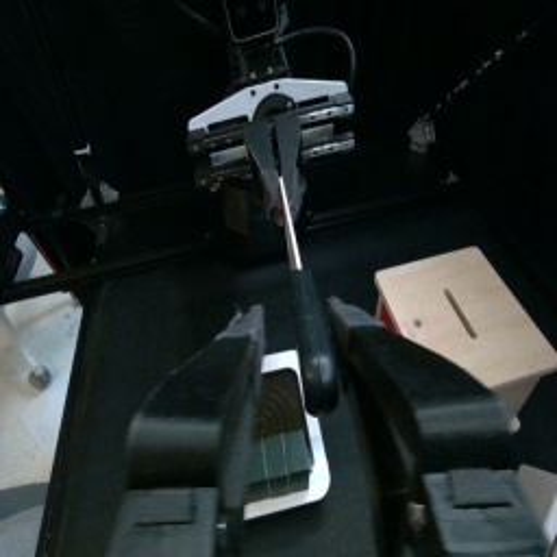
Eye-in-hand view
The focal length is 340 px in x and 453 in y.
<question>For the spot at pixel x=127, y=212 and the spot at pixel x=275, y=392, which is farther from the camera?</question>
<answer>spot at pixel x=127, y=212</answer>
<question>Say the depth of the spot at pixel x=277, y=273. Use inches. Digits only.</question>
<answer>24.6</answer>
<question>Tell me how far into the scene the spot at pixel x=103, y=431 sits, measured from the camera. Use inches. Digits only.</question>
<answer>18.0</answer>
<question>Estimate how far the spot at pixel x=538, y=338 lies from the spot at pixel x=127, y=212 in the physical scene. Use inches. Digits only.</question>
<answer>28.7</answer>
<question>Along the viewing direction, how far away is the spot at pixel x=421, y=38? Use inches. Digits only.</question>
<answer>27.9</answer>
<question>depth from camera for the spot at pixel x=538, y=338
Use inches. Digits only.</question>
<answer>14.9</answer>
